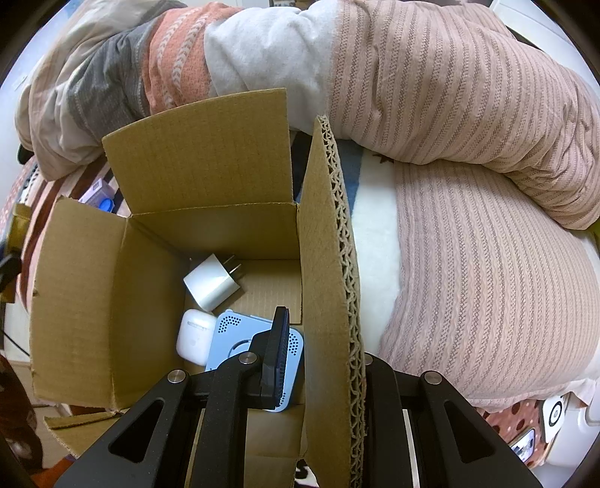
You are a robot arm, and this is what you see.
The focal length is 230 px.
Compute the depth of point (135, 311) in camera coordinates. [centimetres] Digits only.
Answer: 15.1
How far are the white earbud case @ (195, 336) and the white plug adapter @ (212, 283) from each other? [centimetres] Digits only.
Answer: 5.4
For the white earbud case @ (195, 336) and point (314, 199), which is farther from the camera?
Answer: white earbud case @ (195, 336)
